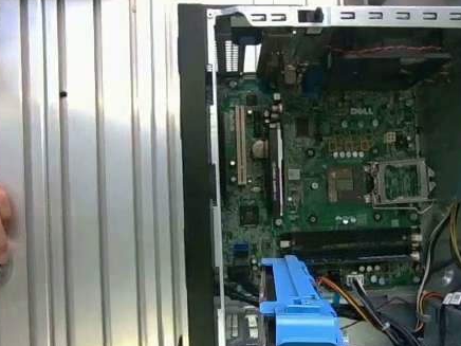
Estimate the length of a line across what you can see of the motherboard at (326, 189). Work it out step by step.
True size ≈ 20.6 cm
Endpoints: (323, 94), (330, 277)
Size in pixels = √((330 − 323)² + (277 − 94)²) = 183 px
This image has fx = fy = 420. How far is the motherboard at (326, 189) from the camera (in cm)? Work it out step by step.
Depth = focal length × true size / size in pixels = 420 × 20.6 / 183 = 47.3 cm
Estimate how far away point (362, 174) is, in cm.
47.7
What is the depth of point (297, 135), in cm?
47.3
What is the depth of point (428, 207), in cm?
49.4
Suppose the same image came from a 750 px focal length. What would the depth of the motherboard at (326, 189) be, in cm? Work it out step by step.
Depth = focal length × true size / size in pixels = 750 × 20.6 / 183 = 84.4 cm
